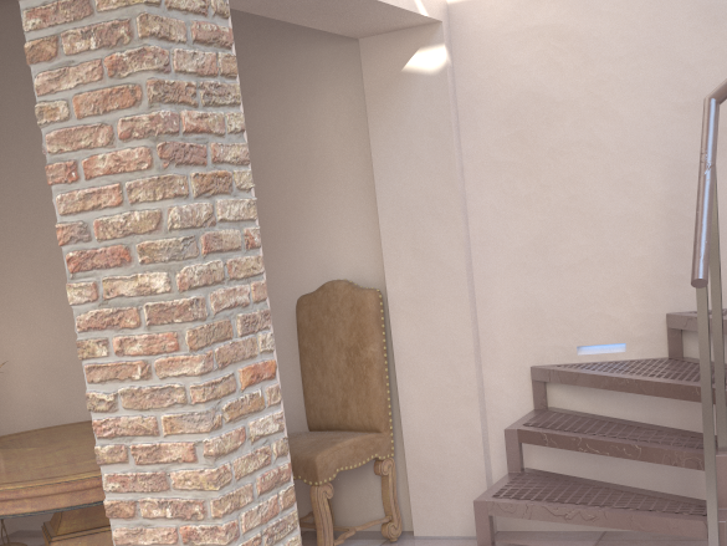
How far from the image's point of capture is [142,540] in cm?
313

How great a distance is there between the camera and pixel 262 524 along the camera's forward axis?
10.5 ft

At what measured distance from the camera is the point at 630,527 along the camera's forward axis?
376 cm

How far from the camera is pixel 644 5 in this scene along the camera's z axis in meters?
4.76

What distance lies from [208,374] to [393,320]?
222 cm

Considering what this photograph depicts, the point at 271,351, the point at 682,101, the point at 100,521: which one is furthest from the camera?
the point at 682,101

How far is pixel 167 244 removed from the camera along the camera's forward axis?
3005mm

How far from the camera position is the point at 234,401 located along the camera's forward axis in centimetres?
314

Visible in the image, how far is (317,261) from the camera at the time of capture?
5433 millimetres

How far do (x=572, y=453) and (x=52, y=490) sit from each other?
7.73 feet

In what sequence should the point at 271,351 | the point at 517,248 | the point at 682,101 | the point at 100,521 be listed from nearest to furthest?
1. the point at 271,351
2. the point at 100,521
3. the point at 682,101
4. the point at 517,248

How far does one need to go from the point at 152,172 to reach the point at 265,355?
65 centimetres

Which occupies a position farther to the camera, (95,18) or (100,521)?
(100,521)

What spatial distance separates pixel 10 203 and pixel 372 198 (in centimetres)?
210

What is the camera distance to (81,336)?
316 centimetres

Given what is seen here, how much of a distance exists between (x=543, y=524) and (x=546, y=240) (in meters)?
1.27

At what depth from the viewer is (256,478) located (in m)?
3.21

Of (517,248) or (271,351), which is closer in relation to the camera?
(271,351)

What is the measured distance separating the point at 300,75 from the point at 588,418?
2.06 m

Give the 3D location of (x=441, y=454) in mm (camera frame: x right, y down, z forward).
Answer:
(363, 827, 5148)

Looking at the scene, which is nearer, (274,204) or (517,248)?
(517,248)

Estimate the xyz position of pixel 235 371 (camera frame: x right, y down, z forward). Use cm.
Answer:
(-36, 27, 318)

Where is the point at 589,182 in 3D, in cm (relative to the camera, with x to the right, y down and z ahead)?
(94, -36, 489)
